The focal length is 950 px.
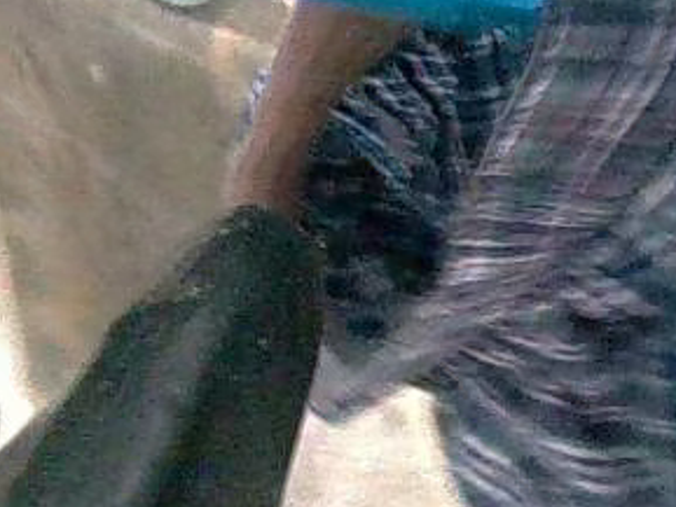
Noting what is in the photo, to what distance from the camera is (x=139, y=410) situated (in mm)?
67

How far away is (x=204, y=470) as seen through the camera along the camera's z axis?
67mm

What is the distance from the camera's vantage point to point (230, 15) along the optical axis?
0.95 metres

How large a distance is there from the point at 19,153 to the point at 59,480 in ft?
2.75

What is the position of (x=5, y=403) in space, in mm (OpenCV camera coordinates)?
(-249, 113, 783)

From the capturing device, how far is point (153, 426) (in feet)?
0.22

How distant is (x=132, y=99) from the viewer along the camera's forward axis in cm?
89.8

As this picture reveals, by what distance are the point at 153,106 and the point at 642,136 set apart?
81.3 centimetres

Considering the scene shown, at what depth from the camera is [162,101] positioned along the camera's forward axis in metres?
0.90

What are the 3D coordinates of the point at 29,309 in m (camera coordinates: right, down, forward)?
(-0.241, 0.044, 0.810)

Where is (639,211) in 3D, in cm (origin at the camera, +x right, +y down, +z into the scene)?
(4.4, -0.6, 13.5)

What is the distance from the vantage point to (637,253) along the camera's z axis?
0.14 m

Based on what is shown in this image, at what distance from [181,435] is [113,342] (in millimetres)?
13

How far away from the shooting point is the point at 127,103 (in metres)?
0.90

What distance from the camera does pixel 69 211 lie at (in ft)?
2.78
